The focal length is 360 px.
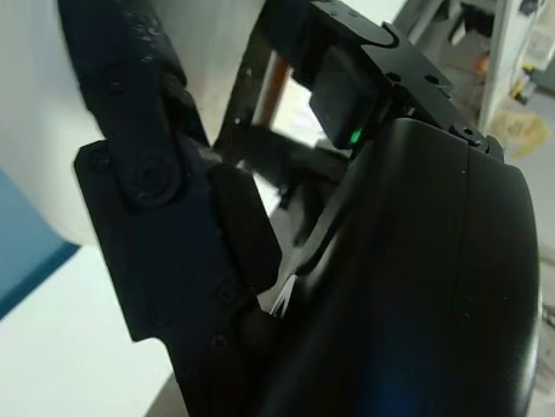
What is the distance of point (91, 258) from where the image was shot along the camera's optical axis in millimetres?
379

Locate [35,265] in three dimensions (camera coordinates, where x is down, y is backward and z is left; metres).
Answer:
(0.052, -0.334, 0.222)

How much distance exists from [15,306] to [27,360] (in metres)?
0.089

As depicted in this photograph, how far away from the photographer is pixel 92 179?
0.073m

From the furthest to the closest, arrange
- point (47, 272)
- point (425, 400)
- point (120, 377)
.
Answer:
point (120, 377) → point (47, 272) → point (425, 400)

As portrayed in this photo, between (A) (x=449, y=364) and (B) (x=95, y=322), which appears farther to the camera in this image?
(B) (x=95, y=322)

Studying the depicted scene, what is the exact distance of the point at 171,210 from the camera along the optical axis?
7.3 cm

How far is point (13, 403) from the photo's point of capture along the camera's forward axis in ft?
1.334

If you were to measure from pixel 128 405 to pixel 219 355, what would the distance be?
2.112 ft

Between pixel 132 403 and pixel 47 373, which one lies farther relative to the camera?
pixel 132 403

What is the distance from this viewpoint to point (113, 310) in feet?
1.464

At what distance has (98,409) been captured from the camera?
0.540 m

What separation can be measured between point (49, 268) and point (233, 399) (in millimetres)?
346

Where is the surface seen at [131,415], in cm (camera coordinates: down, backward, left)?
(35.0, -62.2, 24.7)

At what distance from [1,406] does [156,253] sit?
0.474 metres

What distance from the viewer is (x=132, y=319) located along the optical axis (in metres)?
0.073

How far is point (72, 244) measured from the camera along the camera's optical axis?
0.352 metres

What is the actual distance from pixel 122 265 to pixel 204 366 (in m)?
0.026

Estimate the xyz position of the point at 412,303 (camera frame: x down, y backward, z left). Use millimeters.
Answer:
(15, -59, -22)

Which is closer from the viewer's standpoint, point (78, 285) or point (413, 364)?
point (413, 364)

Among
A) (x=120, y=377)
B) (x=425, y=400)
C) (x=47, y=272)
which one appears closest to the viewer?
(x=425, y=400)

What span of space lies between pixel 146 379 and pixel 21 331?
28.5 cm

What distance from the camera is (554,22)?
55.85 inches
